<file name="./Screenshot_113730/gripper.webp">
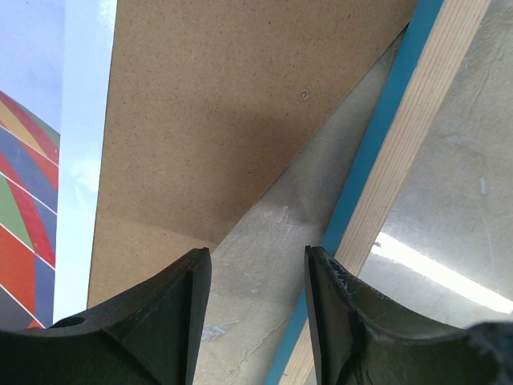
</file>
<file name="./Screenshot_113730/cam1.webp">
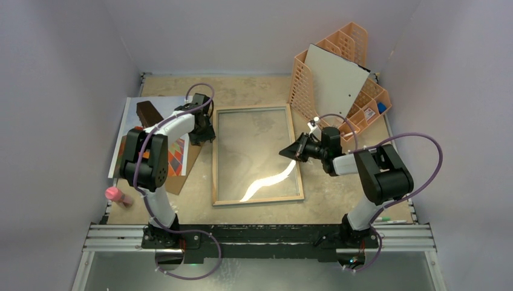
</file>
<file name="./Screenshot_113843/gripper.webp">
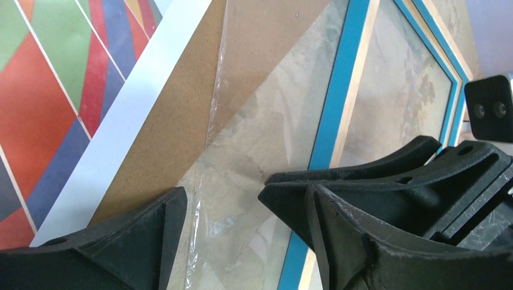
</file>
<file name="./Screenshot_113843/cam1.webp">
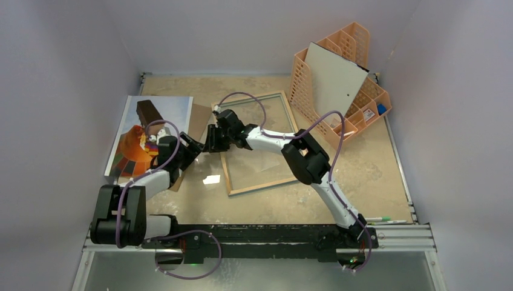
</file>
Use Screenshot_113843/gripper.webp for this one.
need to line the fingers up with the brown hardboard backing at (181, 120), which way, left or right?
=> left
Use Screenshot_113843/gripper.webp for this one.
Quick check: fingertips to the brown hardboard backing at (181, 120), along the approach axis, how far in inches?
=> 1.2
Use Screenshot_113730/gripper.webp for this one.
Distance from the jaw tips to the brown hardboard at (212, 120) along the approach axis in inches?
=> 1.3
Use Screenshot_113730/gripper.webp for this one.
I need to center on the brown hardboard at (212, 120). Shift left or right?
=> left
